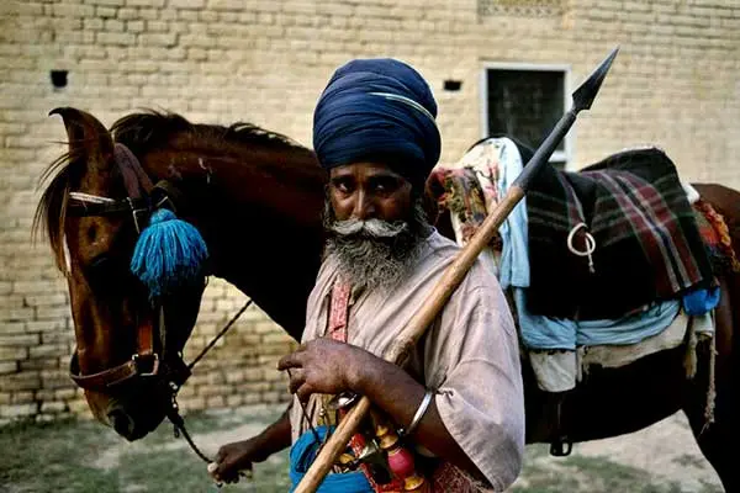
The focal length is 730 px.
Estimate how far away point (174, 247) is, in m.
2.184
